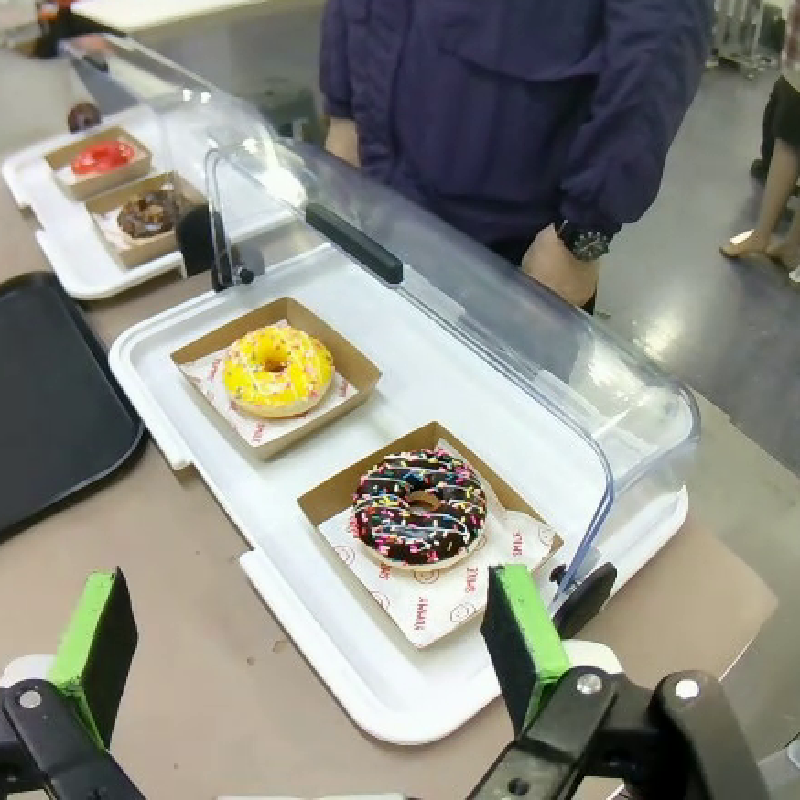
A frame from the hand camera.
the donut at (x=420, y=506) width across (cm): 9
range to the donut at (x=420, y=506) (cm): 45
